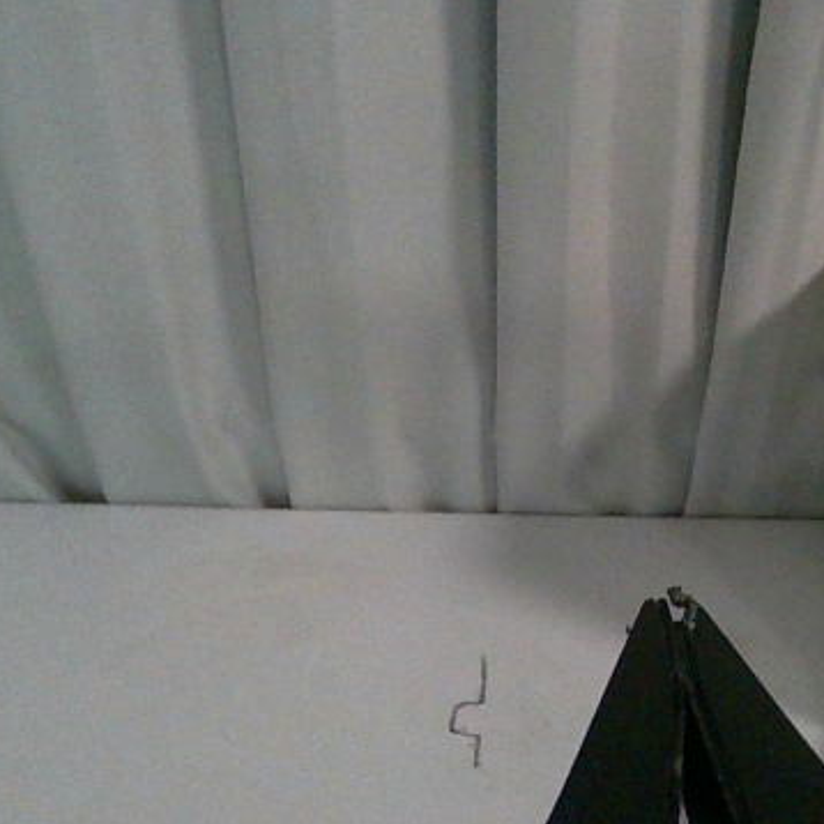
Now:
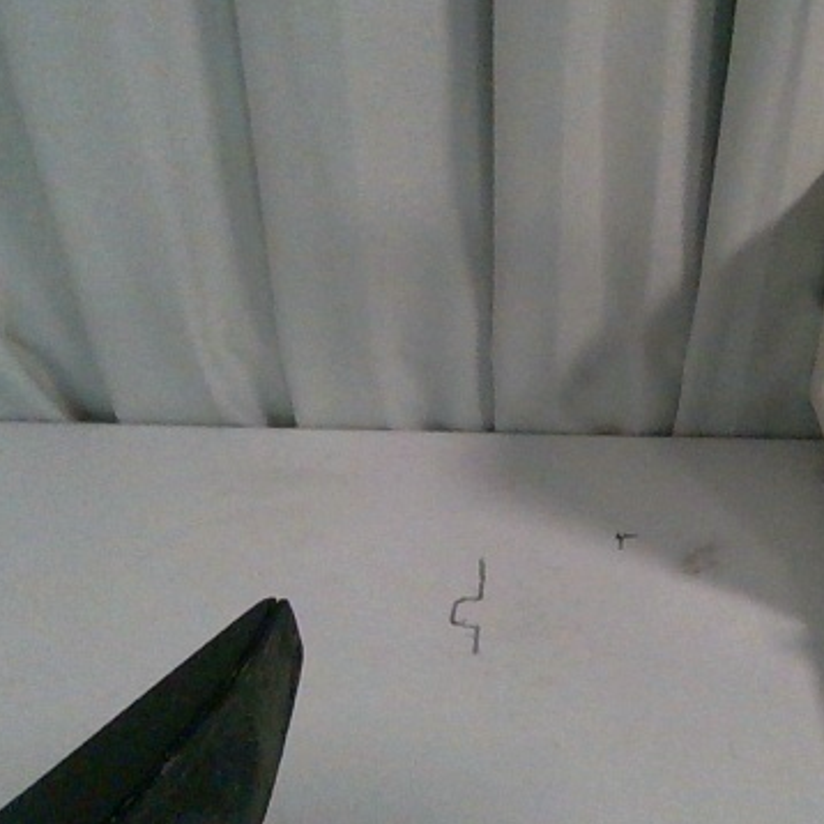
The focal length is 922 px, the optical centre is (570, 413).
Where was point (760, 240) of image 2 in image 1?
[775, 317]
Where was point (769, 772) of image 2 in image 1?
out of view
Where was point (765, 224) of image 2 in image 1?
[780, 300]
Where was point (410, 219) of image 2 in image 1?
[410, 296]
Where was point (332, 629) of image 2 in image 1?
[322, 737]
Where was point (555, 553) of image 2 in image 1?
[561, 649]
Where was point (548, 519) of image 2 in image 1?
[554, 610]
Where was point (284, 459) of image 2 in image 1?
[277, 544]
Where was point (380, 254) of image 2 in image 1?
[378, 331]
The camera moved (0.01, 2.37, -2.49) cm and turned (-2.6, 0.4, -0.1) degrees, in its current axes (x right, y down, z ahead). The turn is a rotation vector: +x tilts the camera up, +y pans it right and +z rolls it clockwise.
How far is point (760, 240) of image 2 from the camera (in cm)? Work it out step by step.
Match in image 1: (775, 317)
Lens distortion: small
With the camera's turn undone = (775, 317) rotated by (2.6, -0.4, 0.1) degrees = (770, 275)
Parallax in y = 275 - 240 = 35 px
Pixels from centre = 275 - 413 = -138 px
Depth = (focal length * move down - pixels from centre * move ahead) / parallax = (922 * 2.37 - (-138) * (-2.49)) / 35 = (2185.14 - 343.62) / 35 = 1841.52 / 35 = 52.6 cm
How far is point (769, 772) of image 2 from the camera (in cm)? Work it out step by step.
Match in image 1: out of view, so can't triangulate
Depth by eye ≈ 39.2 cm
